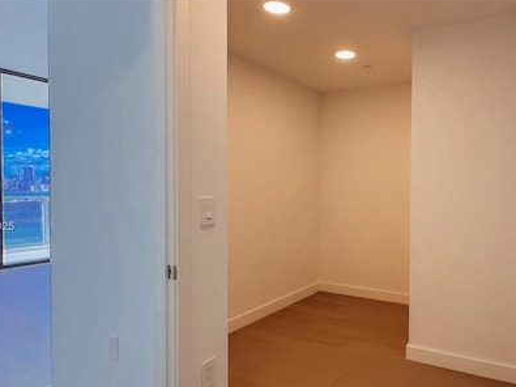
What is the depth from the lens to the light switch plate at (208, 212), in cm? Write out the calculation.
Opposite edges: (207, 196), (207, 227)
True size across the view ~ 13.0 cm
Size in pixels = 227 - 196 = 31 px
Focal length ~ 440 px
Distance from the camera = focal length * true size / size in pixels = 440 * 13.0 / 31 = 184.5 cm
